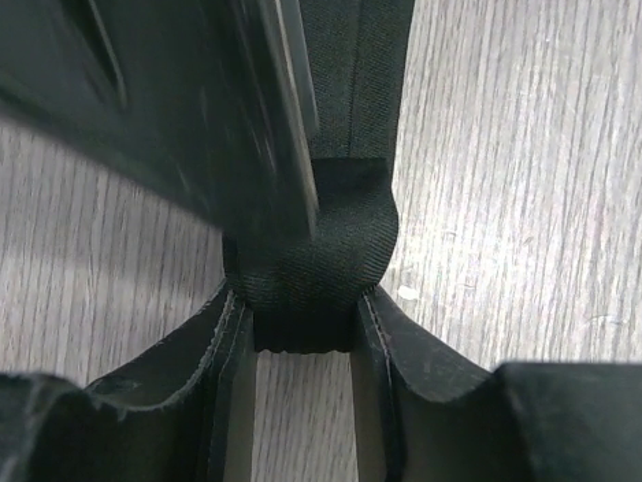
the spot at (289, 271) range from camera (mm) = 116
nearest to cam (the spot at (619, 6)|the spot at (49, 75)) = spot at (49, 75)
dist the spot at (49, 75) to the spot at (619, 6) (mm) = 155
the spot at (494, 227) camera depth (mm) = 155
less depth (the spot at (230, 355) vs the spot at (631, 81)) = spot at (230, 355)
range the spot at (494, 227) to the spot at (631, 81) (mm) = 58
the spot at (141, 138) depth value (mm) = 76
